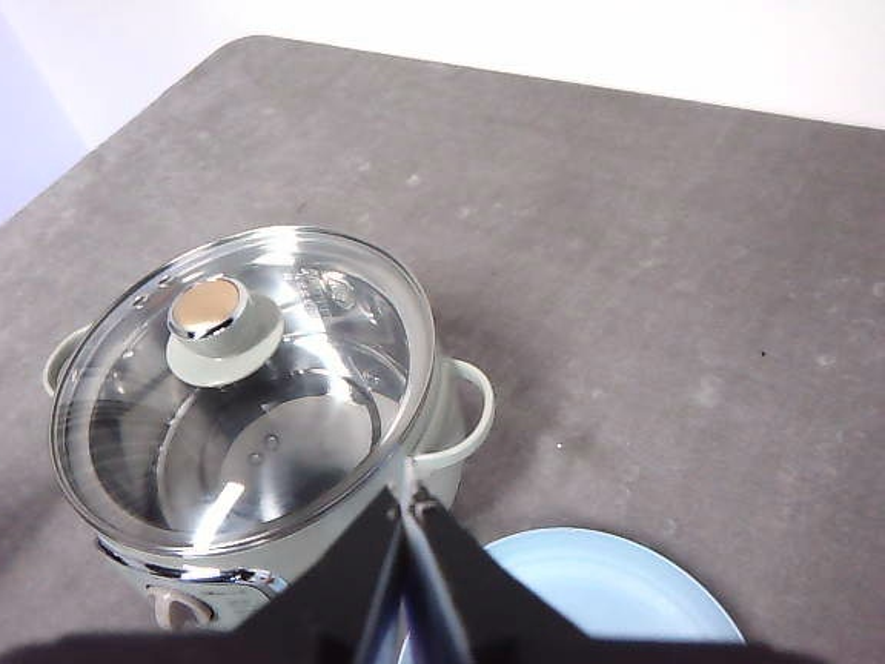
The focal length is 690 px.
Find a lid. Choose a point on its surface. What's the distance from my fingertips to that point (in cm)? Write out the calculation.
Where the fingertips would meet: pixel (404, 499), depth: about 13.4 cm
Lid: pixel (214, 449), depth: about 46.5 cm
Forward = object depth - fingertip depth = 46.5 - 13.4 = 33.1 cm
Right of the fingertips: about -12.8 cm
Down from the fingertips: about 3.0 cm
Total distance = sqrt(forward^2 + right^2 + down^2) = sqrt(33.1^2 + (-12.8)^2 + 3.0^2) = 35.6 cm
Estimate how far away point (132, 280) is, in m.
0.658
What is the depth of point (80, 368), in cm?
40.0
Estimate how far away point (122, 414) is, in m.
0.413
